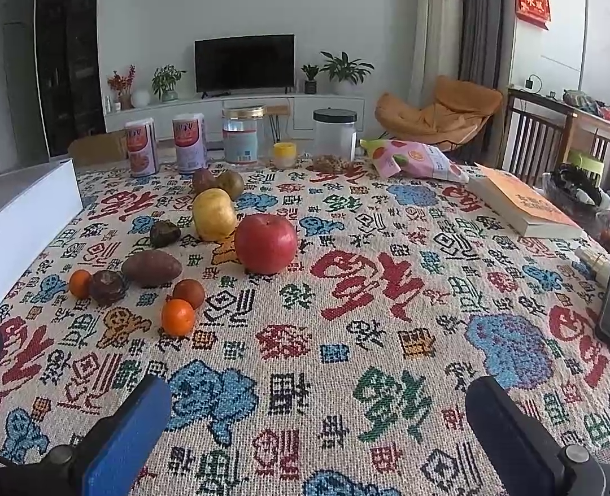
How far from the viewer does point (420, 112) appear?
7.488 feet

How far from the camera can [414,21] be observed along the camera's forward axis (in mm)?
2570

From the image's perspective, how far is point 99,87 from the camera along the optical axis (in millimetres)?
2669

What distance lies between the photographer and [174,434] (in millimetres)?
211

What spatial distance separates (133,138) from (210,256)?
0.41 m

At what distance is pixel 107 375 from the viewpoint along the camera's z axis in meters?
0.25

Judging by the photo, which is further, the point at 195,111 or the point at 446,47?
the point at 195,111

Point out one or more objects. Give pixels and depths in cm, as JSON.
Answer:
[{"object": "red apple", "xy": [265, 243], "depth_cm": 36.0}, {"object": "book", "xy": [526, 209], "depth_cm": 48.1}, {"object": "yellow pear", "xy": [214, 213], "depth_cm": 41.5}, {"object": "snack bag", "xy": [416, 161], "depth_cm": 64.0}, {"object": "sweet potato", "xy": [152, 267], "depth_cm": 34.4}]

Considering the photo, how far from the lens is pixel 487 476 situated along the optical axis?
0.18 m

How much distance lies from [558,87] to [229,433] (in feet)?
10.02

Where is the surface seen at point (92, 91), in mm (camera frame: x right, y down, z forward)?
(-2052, -1561, 2683)

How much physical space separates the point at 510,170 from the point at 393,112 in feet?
3.12

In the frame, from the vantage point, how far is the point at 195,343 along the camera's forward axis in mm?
292

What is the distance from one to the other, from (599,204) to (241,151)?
94.3 cm

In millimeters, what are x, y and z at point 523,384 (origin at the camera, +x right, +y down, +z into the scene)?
(190, 115, 242)

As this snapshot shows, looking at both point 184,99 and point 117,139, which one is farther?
point 184,99

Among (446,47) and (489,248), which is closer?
(489,248)

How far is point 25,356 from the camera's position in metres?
0.26
